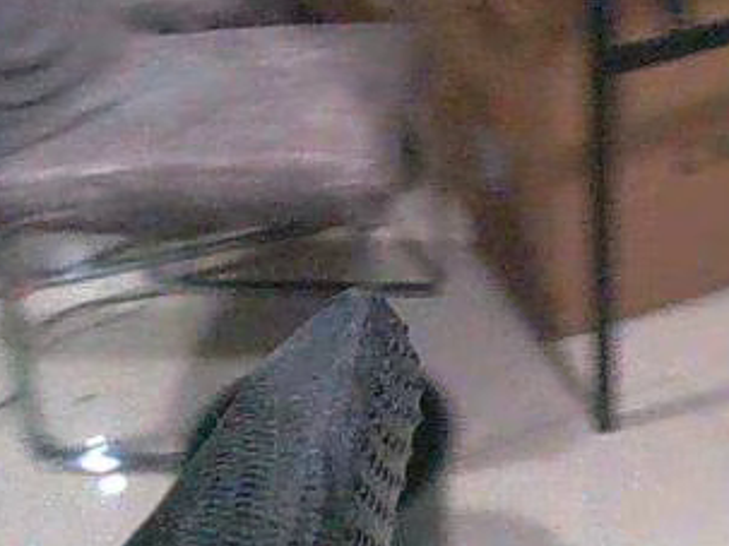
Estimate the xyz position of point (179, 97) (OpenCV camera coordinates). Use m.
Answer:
(-0.196, -0.190, 1.098)

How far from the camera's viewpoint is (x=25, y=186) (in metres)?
1.012

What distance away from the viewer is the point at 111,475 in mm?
1220

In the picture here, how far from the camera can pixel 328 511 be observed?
68 millimetres

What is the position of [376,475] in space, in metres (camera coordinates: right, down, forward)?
(0.001, 0.017, 0.082)

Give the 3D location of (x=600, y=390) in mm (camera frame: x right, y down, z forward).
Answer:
(275, 138, 1120)

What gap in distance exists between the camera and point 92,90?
114.6 centimetres

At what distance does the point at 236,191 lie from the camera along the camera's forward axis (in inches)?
37.61

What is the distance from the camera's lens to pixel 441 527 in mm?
865

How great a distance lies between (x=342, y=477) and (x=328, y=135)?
0.917 meters

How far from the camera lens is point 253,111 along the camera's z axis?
1043 millimetres

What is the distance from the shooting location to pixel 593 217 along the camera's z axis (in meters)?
1.007

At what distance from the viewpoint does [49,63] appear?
3.707 feet
